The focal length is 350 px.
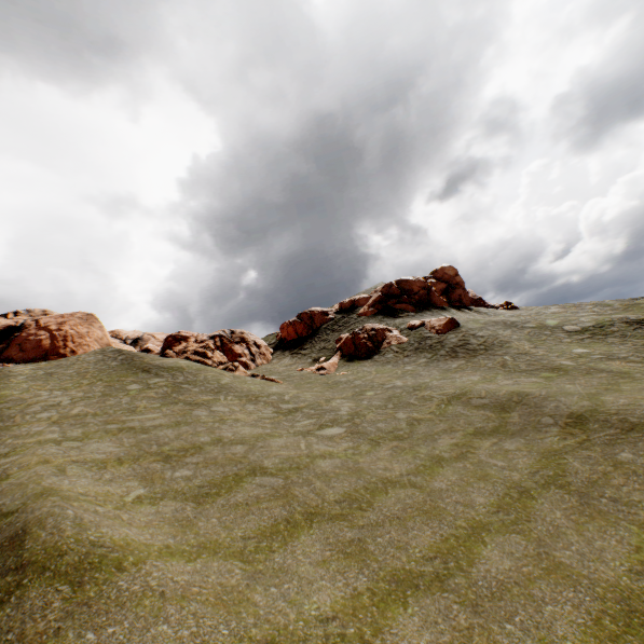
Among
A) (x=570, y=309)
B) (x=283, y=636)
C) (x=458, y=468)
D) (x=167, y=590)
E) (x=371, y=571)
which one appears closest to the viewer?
(x=283, y=636)

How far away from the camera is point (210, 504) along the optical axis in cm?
1037

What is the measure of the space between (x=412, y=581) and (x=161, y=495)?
25.1 ft

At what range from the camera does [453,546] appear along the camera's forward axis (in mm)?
8524

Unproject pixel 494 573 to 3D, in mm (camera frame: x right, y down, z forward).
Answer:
(3865, 5645, 7583)

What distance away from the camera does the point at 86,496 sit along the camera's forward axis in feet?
31.5

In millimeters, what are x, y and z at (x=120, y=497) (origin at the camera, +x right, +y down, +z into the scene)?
(-5916, 5192, 10114)

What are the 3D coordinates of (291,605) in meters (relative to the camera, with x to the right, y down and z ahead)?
(-0.59, 5.56, 6.65)

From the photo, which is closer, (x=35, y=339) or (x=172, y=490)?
(x=172, y=490)

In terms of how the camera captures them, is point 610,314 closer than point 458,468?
No

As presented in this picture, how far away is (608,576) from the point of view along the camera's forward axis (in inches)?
290

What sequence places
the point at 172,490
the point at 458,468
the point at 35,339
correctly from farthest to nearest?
the point at 35,339
the point at 458,468
the point at 172,490

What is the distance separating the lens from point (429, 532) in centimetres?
911

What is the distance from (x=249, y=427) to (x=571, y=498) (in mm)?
13083

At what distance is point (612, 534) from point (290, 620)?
8.37 meters

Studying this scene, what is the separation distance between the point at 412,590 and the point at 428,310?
121 feet

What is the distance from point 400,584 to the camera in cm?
740

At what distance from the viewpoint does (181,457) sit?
13.3m

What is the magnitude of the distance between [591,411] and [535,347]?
13.3m

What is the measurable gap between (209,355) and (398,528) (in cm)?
2581

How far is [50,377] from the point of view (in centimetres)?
2480

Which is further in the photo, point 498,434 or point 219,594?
point 498,434

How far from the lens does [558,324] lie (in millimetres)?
32154
